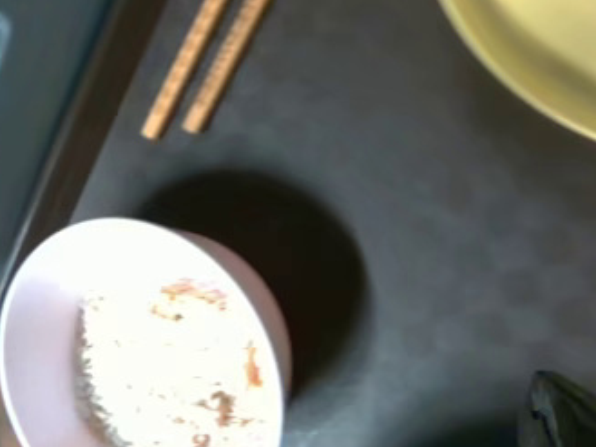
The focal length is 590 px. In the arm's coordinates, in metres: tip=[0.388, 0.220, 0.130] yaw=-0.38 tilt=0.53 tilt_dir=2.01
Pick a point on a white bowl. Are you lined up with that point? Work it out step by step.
White bowl: pixel (111, 254)
Going straight down, the gripper lands at: (371, 276)
Error right in the image ≈ -0.103 m
Error up in the image ≈ 0.004 m
Image right, in the arm's axes = (cos(yaw), sin(yaw)) = (cos(-0.38), sin(-0.38)) = (0.929, -0.371)
Image up, in the arm's axes = (-sin(yaw), cos(yaw)) = (0.371, 0.929)
Move = error right * image right + error up * image up = -0.103 * (0.929, -0.371) + 0.004 * (0.371, 0.929) = (-0.094, 0.042) m
New position = tip + move = (0.388, 0.220) + (-0.094, 0.042) = (0.294, 0.262) m
Distance to move = sqrt((-0.094)^2 + 0.042^2) = 0.103 m
Lined up (within 0.02 m)? 0.103 >= 0.02, so no
